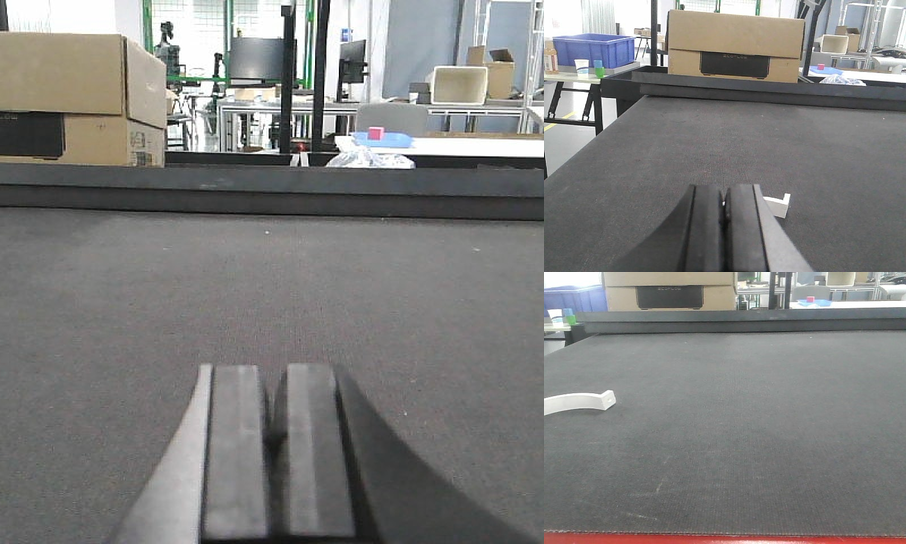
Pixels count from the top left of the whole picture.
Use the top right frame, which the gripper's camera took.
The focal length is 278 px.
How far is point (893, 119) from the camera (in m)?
0.889
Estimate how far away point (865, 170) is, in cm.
53.6
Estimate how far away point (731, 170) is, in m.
0.495
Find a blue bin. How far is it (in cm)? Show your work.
Location: (594, 48)
Edge pixels: (555, 48), (634, 52)
Span in the image = √((634 - 555)² + (52 - 48)²) = 79 px
True span ≈ 45.7 cm
Depth = focal length · true span / span in the image = 278 · 45.7 / 79 = 160.8 cm
